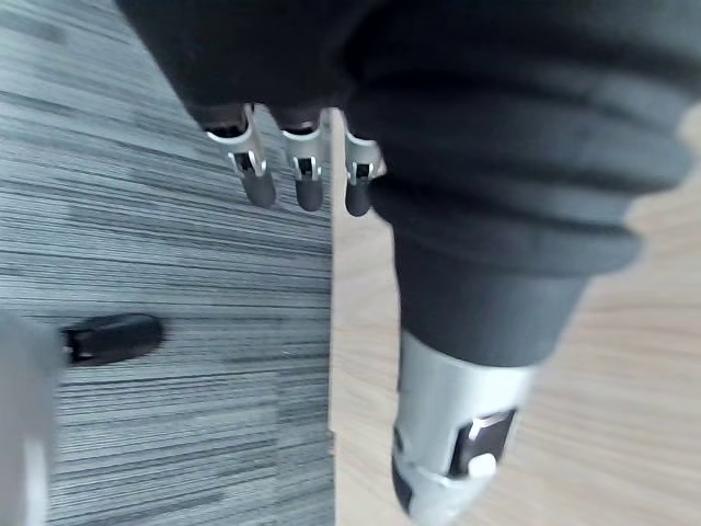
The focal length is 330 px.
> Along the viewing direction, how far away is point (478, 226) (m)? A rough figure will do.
0.05
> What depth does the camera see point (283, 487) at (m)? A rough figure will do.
0.58
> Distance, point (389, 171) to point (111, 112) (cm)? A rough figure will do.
64
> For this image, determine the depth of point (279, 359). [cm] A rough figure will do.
60
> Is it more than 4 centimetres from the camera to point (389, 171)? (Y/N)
Y
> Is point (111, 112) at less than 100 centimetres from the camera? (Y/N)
Y
